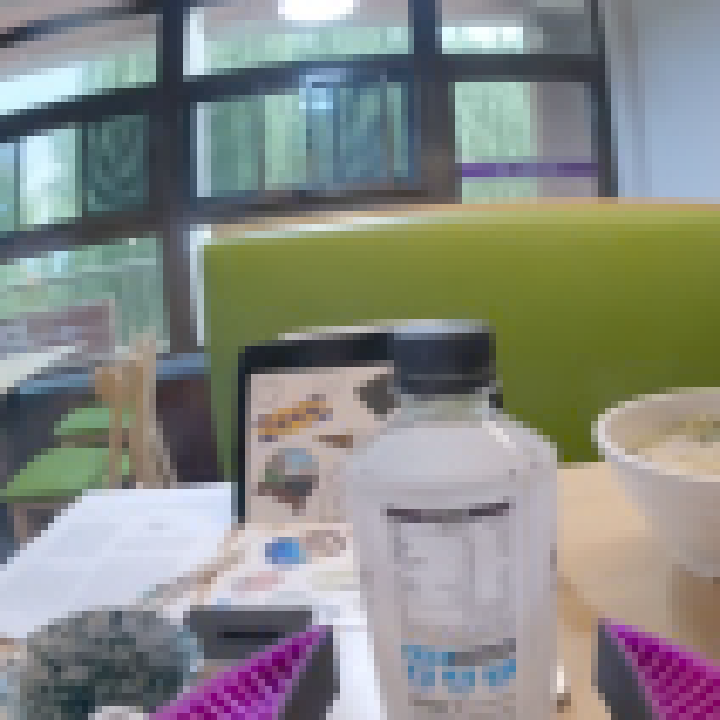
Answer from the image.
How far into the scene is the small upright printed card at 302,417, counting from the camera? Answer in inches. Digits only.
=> 21.5
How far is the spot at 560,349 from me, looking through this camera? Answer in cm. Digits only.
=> 106.8
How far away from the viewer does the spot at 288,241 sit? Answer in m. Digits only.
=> 1.094
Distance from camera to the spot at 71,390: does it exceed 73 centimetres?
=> yes
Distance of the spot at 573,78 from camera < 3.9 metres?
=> yes
